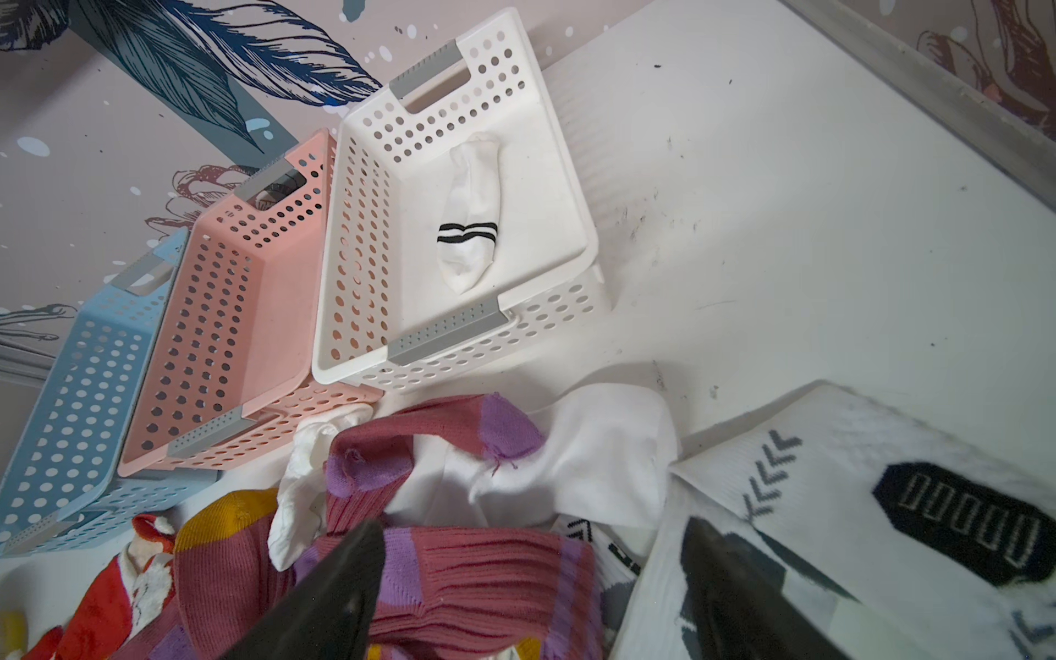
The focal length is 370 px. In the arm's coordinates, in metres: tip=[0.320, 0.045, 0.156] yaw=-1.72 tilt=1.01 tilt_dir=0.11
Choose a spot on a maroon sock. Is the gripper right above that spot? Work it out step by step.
Maroon sock: at (474, 577)
Where the gripper would land: (625, 540)
Gap right in the picture ~ -0.075 m
Gap up in the picture ~ -0.017 m
Picture right, in the arm's axes = (cos(yaw), sin(yaw)) = (cos(-1.72), sin(-1.72)) = (-0.149, -0.989)
Picture up, in the arm's axes = (-sin(yaw), cos(yaw)) = (0.989, -0.149)
Move = gap right * picture right + gap up * picture up = -0.075 * (-0.149, -0.989) + (-0.017) * (0.989, -0.149) = (-0.006, 0.077) m
Goal = tip + move = (0.320, 0.045) + (-0.006, 0.077) = (0.314, 0.122) m
Length of the move = sqrt((-0.006)**2 + 0.077**2) = 0.077 m
Lined up (within 0.02 m)? 0.077 >= 0.02, so no
